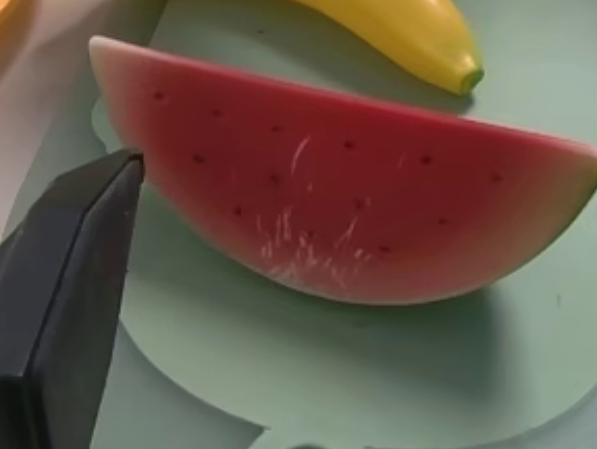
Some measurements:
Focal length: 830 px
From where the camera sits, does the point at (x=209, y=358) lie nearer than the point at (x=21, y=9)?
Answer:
yep
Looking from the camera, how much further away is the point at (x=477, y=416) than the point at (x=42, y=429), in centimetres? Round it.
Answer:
12cm
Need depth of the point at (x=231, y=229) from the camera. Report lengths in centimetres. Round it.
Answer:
22cm
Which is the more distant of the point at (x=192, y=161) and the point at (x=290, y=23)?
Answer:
the point at (x=290, y=23)
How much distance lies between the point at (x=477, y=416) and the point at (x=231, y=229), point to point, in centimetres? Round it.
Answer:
8cm
